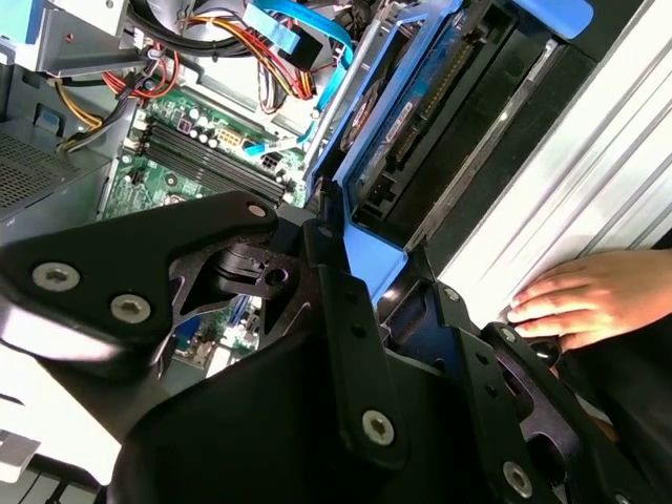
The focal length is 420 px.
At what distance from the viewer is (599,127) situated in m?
0.380

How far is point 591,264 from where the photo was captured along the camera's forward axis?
42.4 centimetres

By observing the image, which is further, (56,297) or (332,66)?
(332,66)

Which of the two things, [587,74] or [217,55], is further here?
[217,55]

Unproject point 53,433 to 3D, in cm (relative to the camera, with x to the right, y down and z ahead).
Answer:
(-4.5, 2.9, 6.6)

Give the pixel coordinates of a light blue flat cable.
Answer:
[332,28]

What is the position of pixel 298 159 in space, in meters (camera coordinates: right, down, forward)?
(-0.033, -0.083, 0.380)

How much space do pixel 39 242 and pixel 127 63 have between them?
11.22 inches

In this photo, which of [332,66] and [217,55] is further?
[332,66]

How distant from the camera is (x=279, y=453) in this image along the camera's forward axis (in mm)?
62

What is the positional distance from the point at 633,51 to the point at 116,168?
474 millimetres

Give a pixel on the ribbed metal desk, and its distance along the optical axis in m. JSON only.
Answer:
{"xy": [587, 200], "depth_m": 0.411}

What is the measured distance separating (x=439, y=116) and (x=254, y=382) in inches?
3.89

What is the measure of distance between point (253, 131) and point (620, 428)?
61.8 cm

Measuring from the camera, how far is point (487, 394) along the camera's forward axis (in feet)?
0.277

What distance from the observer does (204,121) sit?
0.361 meters

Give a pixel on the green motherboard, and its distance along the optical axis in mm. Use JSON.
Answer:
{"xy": [200, 146], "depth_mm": 370}

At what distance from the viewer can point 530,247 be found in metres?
0.437

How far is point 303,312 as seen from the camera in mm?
93

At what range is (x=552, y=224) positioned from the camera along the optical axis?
1.392 feet

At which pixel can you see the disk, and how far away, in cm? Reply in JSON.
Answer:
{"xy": [415, 127], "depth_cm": 13.2}
